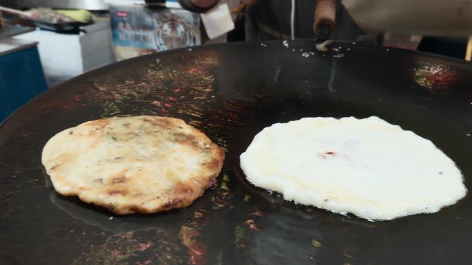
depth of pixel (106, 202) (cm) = 49.9
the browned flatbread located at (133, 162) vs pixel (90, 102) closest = browned flatbread located at (133, 162)
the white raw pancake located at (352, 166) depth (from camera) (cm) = 56.3
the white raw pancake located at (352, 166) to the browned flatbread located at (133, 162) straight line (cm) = 22.2
